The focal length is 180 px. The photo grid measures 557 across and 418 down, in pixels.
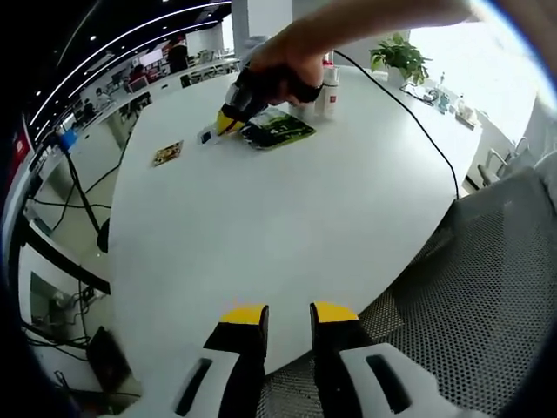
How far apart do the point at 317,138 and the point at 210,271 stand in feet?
0.850

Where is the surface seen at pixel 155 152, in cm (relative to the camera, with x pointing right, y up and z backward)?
(-28.0, 14.2, -30.0)

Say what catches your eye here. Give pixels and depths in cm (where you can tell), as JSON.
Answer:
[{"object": "white table", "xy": [287, 218], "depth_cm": 19.9}, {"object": "black cable", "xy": [418, 122]}, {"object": "gold packet", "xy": [167, 154], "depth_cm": 28.8}]

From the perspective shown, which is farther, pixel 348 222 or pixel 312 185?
pixel 312 185

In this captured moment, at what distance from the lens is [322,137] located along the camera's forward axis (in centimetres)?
29.3

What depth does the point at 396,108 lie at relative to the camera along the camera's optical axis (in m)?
0.436

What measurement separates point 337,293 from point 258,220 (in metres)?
0.109

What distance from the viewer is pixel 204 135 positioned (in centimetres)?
30.2

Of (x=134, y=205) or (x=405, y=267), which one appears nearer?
(x=405, y=267)

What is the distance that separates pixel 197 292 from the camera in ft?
0.498

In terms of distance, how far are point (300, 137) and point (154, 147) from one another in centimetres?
32.6

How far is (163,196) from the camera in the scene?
8.83 inches

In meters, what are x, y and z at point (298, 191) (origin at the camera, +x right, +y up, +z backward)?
(0.014, 0.034, -0.221)

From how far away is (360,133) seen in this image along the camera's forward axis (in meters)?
0.307

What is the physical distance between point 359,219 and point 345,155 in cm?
12.0

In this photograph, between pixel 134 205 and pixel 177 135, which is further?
pixel 177 135

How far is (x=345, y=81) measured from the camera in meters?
0.598

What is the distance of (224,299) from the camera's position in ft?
0.491
